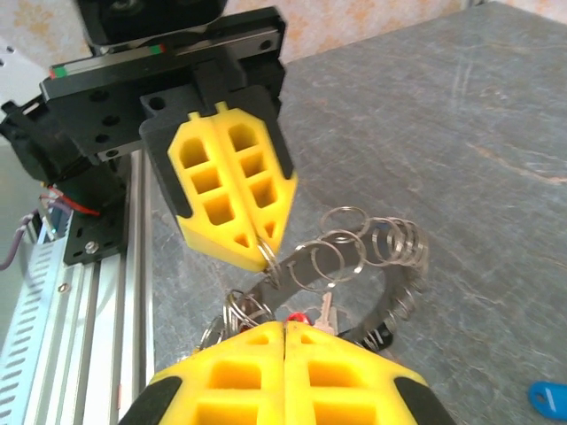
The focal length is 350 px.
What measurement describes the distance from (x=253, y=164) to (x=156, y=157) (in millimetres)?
38

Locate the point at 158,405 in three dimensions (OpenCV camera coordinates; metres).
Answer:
(-0.021, 0.032, 0.056)

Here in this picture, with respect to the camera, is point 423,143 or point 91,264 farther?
point 423,143

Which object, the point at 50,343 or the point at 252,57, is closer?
the point at 252,57

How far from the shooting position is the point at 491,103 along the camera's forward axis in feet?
1.492

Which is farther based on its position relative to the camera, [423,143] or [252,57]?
[423,143]

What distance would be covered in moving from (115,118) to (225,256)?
0.072 m

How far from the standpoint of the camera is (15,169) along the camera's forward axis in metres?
0.556

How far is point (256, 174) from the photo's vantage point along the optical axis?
0.138 metres

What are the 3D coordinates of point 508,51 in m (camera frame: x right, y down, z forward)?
(0.348, -0.249, 0.540)

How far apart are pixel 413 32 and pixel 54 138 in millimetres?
620

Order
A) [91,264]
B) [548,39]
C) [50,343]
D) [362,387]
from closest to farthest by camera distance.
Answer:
[362,387] < [50,343] < [91,264] < [548,39]

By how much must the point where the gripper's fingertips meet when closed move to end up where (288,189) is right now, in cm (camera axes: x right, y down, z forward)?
(0.0, -4.3, 4.8)

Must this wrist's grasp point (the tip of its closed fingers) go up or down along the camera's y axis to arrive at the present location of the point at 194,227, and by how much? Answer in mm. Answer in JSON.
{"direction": "up", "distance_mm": 28}

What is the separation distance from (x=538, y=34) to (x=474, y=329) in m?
0.547

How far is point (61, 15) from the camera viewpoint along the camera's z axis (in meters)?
0.560

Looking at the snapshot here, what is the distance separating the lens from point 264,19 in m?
0.150

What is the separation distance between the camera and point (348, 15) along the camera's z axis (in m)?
0.689

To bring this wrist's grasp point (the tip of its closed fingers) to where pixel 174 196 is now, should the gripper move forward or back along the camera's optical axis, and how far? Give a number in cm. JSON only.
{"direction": "forward", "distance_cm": 3.3}

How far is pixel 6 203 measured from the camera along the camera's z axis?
0.496 metres

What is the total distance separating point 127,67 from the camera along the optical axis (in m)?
0.128

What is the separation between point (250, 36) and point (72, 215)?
392 mm

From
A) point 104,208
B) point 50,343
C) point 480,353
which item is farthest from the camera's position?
point 104,208

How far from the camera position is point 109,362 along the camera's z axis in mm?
300

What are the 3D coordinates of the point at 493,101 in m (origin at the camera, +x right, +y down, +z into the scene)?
(0.275, -0.144, 0.457)

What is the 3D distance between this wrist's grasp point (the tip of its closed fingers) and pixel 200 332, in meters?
0.234

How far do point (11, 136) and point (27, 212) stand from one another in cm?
17.6
